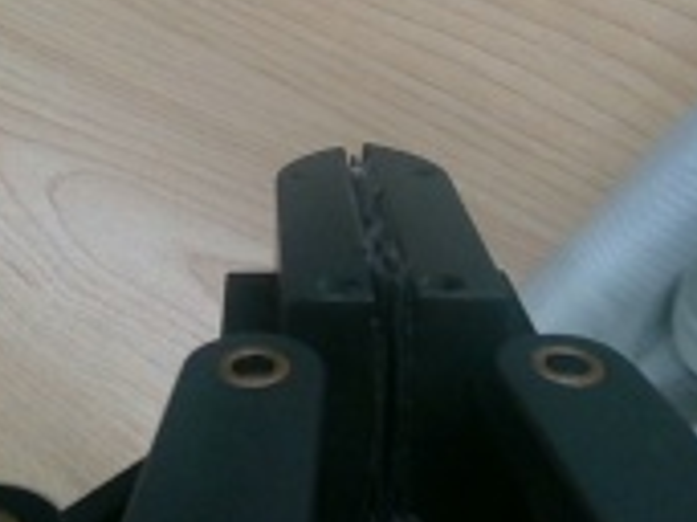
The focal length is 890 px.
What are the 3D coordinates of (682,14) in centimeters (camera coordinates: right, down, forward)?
(9.2, -6.9, 24.6)

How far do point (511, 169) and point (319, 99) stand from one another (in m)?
0.052

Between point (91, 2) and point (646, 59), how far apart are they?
155mm

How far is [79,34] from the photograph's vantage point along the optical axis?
24.0cm

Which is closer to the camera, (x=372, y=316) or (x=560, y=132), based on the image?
(x=372, y=316)

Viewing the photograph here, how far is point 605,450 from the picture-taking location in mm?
65

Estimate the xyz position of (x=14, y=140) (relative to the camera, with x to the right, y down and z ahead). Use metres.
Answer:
(-0.087, -0.031, 0.222)

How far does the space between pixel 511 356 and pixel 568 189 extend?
150 millimetres

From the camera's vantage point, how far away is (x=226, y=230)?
0.691 ft

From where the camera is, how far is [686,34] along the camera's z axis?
0.242m

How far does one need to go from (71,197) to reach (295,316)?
0.150 meters

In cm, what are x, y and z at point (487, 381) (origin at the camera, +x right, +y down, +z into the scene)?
(1.1, 1.0, 7.6)

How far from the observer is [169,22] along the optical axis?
24.2 centimetres

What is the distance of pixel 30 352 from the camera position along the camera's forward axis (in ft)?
0.640

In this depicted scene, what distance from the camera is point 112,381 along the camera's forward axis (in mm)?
192

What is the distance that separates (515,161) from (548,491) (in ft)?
0.538

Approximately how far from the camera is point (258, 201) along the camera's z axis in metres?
0.215

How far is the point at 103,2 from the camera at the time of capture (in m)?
0.246
